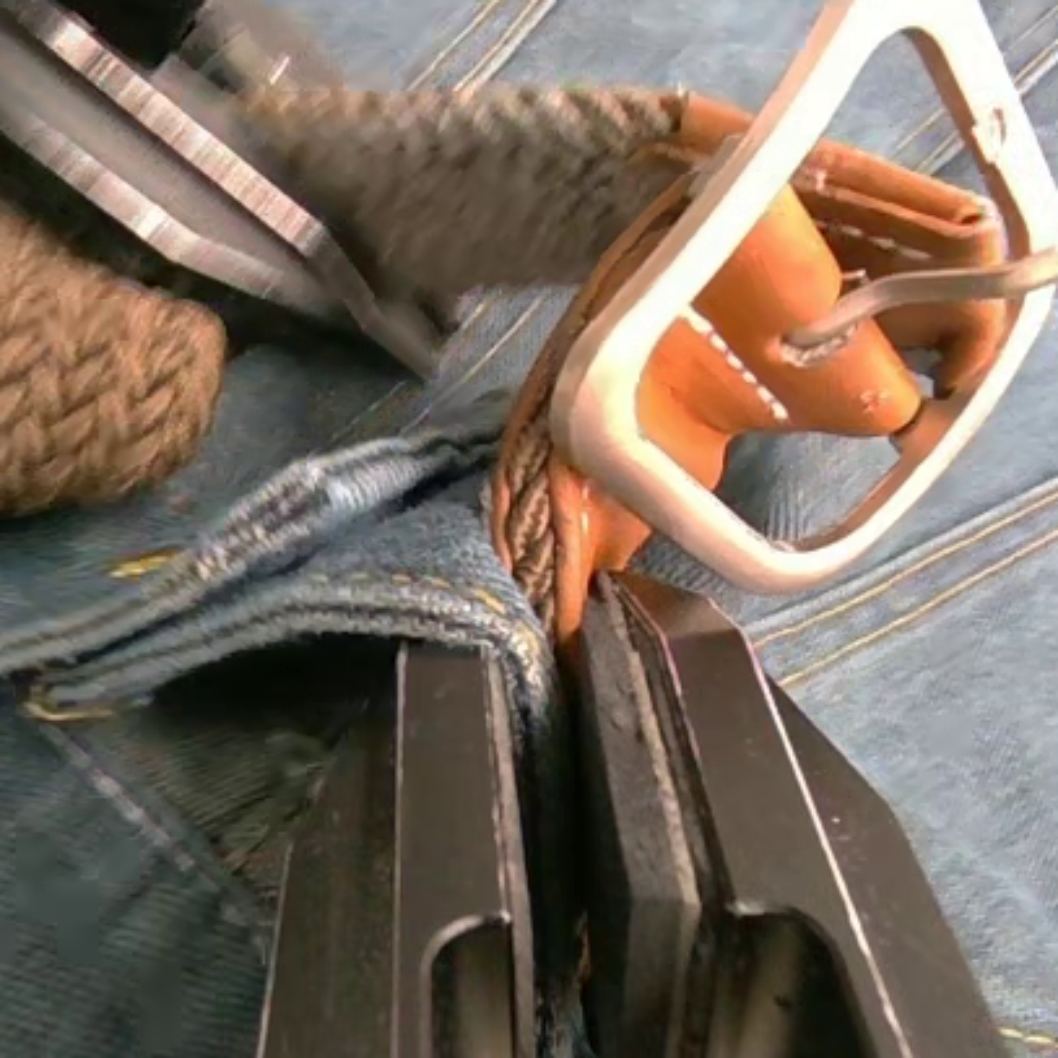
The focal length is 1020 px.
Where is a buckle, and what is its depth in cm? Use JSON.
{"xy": [874, 3], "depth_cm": 8.4}
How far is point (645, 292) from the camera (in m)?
0.082
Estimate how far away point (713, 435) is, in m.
0.099
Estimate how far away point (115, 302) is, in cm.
10.4
